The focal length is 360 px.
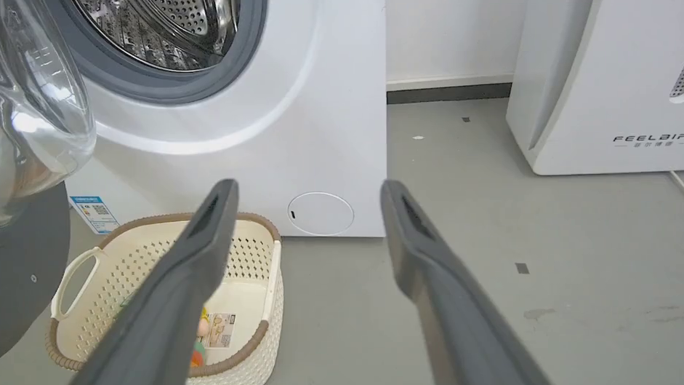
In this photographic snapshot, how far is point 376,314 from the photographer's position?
1.905 feet

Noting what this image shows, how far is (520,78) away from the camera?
2.541 ft

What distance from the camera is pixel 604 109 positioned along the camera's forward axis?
2.081 ft

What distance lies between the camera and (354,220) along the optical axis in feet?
2.04

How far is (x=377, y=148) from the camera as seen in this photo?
0.52 m

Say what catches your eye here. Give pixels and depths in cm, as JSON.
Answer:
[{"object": "white tower appliance", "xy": [637, 43], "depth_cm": 54.7}]

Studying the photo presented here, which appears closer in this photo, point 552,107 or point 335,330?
point 335,330

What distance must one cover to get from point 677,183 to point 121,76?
39.53 inches

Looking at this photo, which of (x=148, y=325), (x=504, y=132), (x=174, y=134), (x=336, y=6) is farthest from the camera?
(x=504, y=132)

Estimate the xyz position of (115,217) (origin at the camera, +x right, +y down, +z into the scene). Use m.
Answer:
(-0.446, 0.051, 0.662)

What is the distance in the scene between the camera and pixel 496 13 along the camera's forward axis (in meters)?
0.84

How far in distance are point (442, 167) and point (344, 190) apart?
0.33 meters

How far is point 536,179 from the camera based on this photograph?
76.8 centimetres

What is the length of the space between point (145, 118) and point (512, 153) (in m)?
0.75

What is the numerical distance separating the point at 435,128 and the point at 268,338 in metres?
0.68

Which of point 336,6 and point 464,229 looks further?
point 464,229

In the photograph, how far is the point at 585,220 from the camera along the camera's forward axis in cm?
68.4

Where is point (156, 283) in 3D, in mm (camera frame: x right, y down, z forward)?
(-39, 19, 73)
